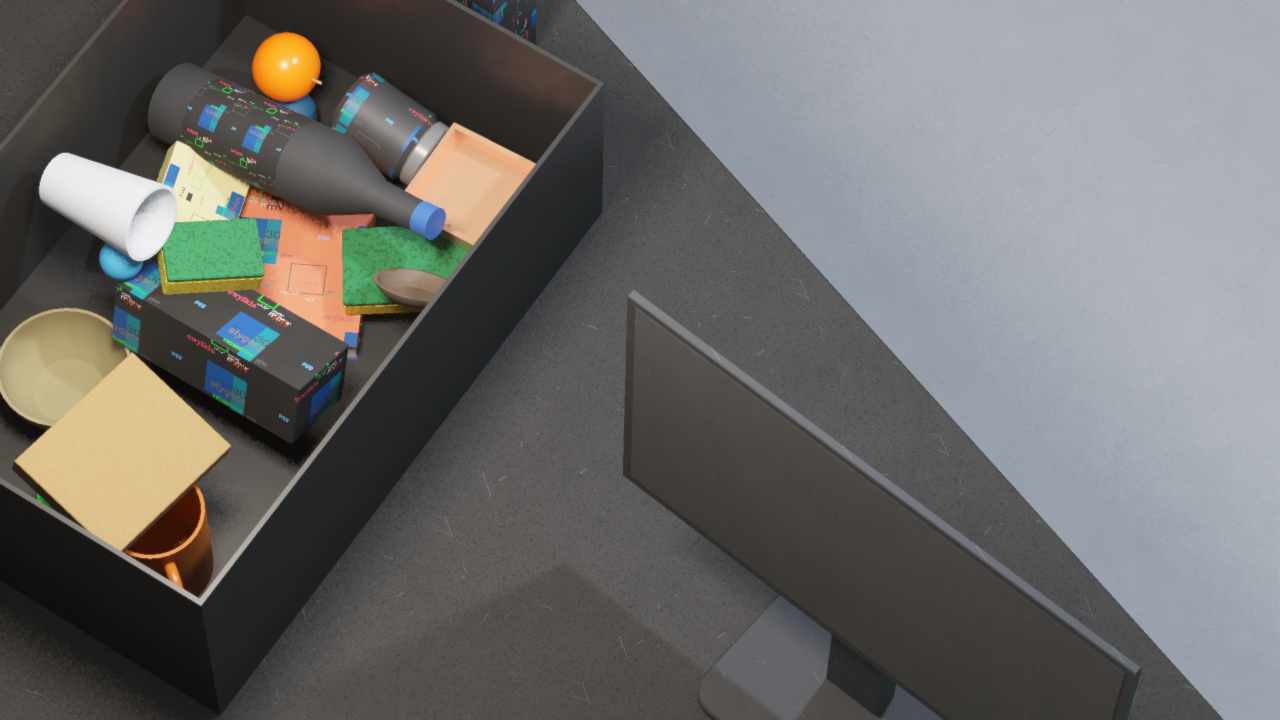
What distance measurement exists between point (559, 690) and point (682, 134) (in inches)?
22.58

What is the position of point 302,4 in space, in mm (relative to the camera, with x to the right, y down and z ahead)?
(-310, -326, 3865)

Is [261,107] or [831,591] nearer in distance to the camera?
[831,591]

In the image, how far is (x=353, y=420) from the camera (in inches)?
138.61

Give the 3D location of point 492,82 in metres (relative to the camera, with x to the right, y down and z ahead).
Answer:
(-0.132, -0.248, 3.770)

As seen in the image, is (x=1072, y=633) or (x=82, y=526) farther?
(x=82, y=526)

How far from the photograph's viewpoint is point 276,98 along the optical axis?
3.820 metres

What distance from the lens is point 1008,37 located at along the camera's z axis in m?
5.033

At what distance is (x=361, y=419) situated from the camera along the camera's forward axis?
3538 millimetres

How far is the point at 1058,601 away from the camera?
367.2 cm

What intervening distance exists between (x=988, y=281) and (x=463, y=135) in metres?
1.224

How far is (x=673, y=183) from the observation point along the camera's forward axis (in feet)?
12.699

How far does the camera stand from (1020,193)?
16.170 feet

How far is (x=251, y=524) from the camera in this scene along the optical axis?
12.115 feet

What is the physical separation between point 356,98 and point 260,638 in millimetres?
518

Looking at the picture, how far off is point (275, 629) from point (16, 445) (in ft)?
0.996

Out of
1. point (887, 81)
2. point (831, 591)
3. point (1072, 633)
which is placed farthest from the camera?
point (887, 81)
